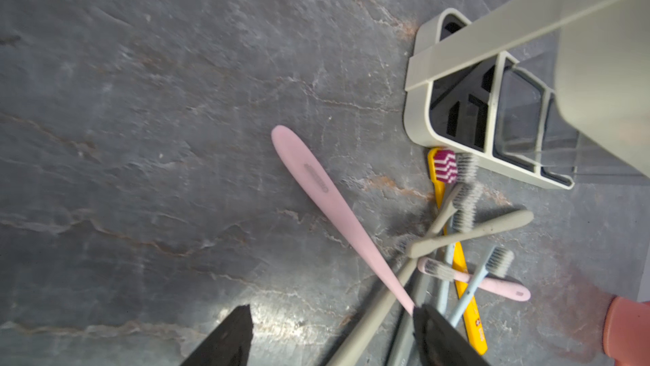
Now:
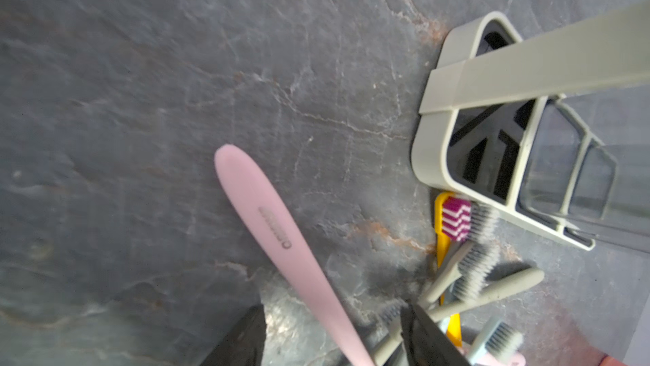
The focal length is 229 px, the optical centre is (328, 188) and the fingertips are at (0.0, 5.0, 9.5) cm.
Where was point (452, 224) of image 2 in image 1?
[442, 170]
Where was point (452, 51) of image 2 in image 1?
[423, 41]
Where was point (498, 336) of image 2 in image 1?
[494, 257]
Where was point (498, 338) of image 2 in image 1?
[495, 258]
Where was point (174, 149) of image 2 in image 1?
[245, 133]
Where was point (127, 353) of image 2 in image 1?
[228, 276]
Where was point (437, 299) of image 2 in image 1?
[440, 230]
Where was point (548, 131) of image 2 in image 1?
[510, 91]
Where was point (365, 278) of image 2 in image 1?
[382, 221]
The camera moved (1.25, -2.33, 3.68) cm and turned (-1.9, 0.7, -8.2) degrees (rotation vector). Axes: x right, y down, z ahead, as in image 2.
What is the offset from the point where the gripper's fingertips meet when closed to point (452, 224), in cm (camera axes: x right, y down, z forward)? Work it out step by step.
Same point in image 1: (442, 170)
Lens distortion: small, but non-square pixels can throw off triangulation
Estimated depth ~ 12.1 cm
Right of the camera = (x - centre x) * depth / focal length = (452 - 328) * 12.1 / 229 = 6.6 cm
Down from the camera = (y - centre y) * depth / focal length = (224 - 188) * 12.1 / 229 = 1.9 cm
Offset = (right, down, depth) - fingertips = (6.6, 1.9, 12.1) - (0.0, 5.0, 9.5) = (6.6, -3.1, 2.6) cm
Would closing now pinch that exact spot? no
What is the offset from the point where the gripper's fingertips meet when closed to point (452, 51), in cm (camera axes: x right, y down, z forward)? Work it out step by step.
Same point in image 1: (423, 41)
Lens distortion: small
With the camera's turn undone = (423, 41) rotated by (1.9, -0.7, 8.2) degrees = (443, 46)
Disparity in x = 443 - 452 = -9 px, too small to triangulate
Estimated depth ~ 11.0 cm
Right of the camera ~ 6.0 cm
Down from the camera ~ -6.2 cm
Offset = (right, down, depth) - fingertips = (6.0, -6.2, 11.0) - (0.0, 5.0, 9.5) = (6.0, -11.2, 1.5) cm
Would closing now pinch that exact spot? no
